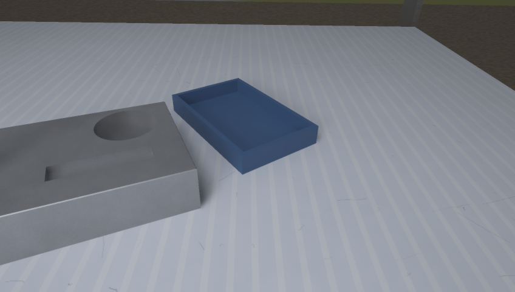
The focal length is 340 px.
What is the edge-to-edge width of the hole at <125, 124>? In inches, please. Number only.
1.8
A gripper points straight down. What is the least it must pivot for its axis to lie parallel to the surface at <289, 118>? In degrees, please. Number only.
0
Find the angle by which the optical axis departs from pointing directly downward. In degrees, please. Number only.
56
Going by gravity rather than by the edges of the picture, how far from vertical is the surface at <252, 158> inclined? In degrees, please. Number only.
0
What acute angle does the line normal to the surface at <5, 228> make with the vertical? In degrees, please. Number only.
90
